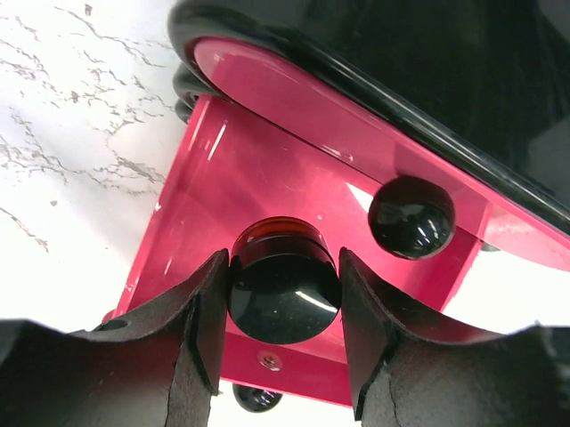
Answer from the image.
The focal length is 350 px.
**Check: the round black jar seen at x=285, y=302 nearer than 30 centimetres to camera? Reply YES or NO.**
YES

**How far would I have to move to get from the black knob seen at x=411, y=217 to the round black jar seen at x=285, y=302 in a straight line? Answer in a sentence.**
That's roughly 5.4 centimetres.

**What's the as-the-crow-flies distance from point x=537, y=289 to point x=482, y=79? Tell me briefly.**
approx 35.9 centimetres

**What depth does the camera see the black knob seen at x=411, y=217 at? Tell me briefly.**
Maybe 11.8 centimetres.

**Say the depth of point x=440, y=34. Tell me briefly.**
Around 9.0 centimetres.

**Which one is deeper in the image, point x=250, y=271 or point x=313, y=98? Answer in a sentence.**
Point x=250, y=271 is the farther one.

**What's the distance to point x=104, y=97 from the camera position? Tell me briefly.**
22.7 centimetres or so.

